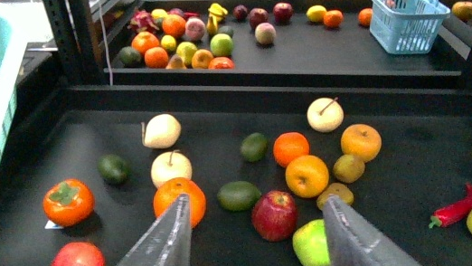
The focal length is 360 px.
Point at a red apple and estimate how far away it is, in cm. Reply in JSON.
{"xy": [275, 214], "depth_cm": 61.2}
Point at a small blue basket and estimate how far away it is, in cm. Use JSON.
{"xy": [406, 23], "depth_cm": 127.1}
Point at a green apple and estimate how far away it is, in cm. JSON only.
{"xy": [311, 243], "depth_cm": 56.5}
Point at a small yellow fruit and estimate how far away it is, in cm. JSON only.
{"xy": [316, 14], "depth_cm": 162.6}
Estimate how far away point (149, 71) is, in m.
1.085
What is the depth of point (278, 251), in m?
0.627
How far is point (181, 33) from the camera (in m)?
1.470
